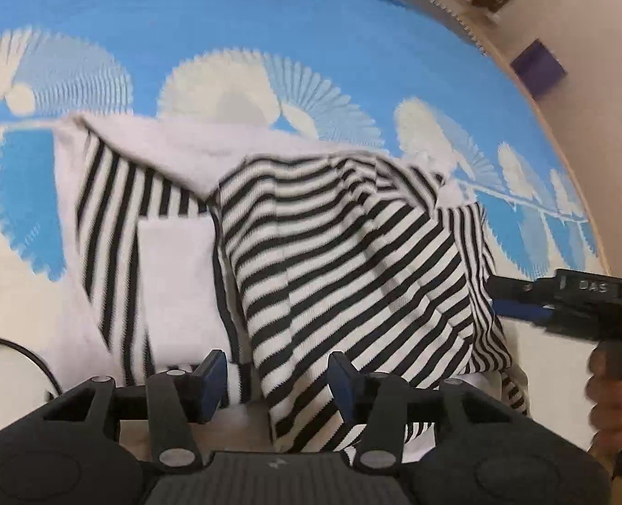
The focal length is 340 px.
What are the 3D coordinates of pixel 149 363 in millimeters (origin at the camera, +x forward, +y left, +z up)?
(192, 102, -70)

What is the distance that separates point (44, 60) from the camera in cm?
23.9

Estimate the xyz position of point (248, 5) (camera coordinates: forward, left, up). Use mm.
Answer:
(431, 88, 393)

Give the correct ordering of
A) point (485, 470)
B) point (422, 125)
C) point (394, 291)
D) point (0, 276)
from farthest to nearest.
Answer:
point (422, 125)
point (394, 291)
point (0, 276)
point (485, 470)

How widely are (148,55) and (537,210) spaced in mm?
748

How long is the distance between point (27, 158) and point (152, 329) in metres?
0.186

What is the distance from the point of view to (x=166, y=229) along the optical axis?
234mm

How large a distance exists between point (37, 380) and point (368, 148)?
402 millimetres

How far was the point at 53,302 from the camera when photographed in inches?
7.18

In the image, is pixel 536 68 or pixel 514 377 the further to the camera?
pixel 536 68

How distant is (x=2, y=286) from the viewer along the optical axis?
0.165m

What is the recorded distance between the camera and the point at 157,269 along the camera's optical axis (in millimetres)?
218

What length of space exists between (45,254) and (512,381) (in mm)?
489

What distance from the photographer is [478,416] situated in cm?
7.8

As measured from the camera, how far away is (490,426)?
2.53 inches

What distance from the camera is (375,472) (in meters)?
0.056

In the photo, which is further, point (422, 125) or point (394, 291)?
point (422, 125)
